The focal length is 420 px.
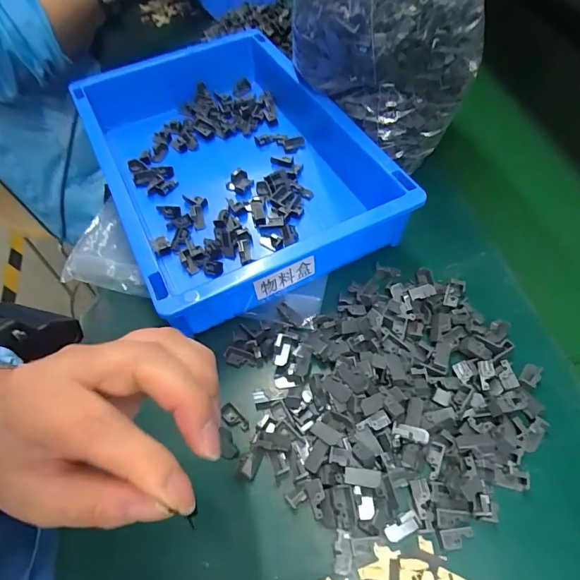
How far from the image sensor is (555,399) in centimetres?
29.0

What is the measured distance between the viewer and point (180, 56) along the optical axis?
0.443 metres

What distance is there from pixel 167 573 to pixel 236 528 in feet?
0.148

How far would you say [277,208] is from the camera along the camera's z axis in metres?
0.372

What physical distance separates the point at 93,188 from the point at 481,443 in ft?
2.146

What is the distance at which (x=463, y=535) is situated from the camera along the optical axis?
0.244 m

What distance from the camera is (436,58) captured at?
12.95 inches

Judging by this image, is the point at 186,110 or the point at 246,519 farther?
the point at 186,110

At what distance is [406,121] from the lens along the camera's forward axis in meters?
0.362

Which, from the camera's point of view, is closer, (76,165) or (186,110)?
(186,110)

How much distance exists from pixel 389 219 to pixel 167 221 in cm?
20.0

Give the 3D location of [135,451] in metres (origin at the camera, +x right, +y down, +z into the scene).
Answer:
(-0.053, 0.056, 0.144)

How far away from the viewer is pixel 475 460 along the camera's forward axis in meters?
0.256

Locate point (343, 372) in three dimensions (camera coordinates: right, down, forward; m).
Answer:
(0.037, 0.057, 0.286)

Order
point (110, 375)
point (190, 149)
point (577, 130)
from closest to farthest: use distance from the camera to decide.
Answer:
1. point (110, 375)
2. point (190, 149)
3. point (577, 130)

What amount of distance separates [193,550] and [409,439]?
0.147 meters

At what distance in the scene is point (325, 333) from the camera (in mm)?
316

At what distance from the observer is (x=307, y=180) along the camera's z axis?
1.312 feet

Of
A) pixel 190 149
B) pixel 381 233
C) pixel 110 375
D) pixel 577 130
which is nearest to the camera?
pixel 110 375

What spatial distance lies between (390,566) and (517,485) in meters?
0.094

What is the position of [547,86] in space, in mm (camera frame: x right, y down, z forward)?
(460, -363, 741)

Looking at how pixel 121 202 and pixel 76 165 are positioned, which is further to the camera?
pixel 76 165

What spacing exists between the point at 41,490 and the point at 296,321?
0.198 m
